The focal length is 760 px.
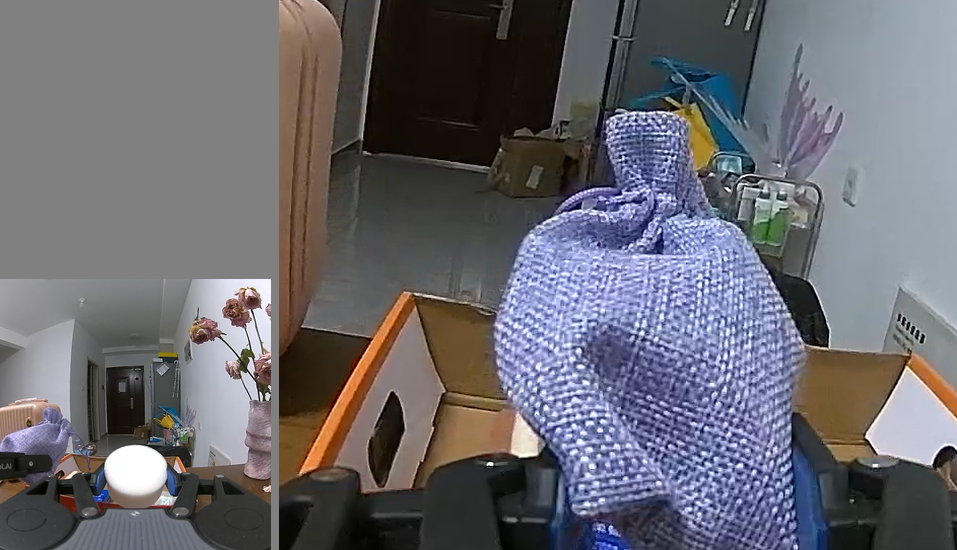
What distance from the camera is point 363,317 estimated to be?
238.3 cm

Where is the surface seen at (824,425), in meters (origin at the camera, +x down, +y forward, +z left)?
(0.102, 0.489, -0.136)

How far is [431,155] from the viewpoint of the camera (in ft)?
15.52

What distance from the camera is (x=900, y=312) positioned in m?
1.47

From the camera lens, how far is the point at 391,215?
3449 millimetres

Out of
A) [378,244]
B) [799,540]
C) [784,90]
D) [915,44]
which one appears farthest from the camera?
[378,244]

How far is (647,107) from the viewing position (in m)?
2.74

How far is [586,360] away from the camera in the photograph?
0.12m

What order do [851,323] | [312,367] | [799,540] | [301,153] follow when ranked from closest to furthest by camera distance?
[799,540]
[301,153]
[312,367]
[851,323]

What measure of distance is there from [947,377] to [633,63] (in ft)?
6.48

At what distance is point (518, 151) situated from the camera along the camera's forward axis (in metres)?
4.16

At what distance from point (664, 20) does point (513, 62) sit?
1.96 metres

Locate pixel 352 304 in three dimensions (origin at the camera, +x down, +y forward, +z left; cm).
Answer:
(10.4, 245.5, 90.0)

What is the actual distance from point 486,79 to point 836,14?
9.749 ft

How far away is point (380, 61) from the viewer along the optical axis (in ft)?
14.76

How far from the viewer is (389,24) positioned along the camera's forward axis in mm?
4429

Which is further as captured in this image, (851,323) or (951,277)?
(851,323)

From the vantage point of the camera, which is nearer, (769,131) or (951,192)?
(951,192)

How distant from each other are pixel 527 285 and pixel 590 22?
468.7 cm

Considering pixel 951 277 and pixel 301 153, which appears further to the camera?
pixel 951 277

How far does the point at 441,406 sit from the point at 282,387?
0.338 ft

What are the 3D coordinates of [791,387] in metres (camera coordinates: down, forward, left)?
(0.020, 0.132, -0.031)

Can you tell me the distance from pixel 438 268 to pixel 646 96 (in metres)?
1.04
